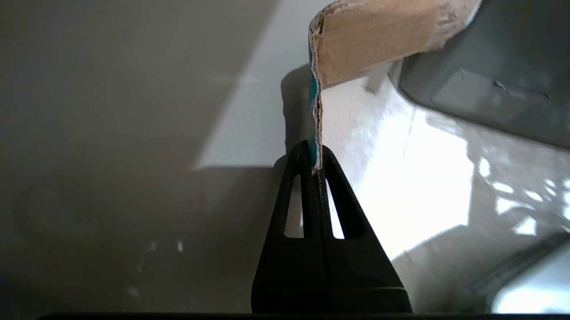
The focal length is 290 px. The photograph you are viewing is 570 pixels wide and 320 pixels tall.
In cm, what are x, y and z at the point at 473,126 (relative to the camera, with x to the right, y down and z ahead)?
(40.0, -7.7, 61.2)

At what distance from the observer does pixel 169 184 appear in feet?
0.596

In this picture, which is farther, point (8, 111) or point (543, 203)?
point (543, 203)

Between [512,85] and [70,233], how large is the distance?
0.628m

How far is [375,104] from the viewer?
625mm

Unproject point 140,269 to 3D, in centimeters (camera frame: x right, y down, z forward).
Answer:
(-8.4, 6.2, 16.6)

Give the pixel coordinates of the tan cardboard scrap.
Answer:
[383, 35]

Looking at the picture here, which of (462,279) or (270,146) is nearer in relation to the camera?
(270,146)

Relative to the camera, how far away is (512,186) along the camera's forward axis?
57.9 centimetres

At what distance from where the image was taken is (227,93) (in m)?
0.206

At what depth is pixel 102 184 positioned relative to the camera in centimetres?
18.0

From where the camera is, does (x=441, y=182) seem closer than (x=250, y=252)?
No

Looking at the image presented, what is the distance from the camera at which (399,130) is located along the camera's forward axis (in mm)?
608

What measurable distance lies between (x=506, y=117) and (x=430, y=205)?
9.02 inches

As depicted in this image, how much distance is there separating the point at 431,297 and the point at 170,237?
51.2 centimetres

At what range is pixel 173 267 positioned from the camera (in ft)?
0.552

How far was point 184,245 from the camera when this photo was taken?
0.172 m

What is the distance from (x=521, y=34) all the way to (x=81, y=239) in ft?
1.826
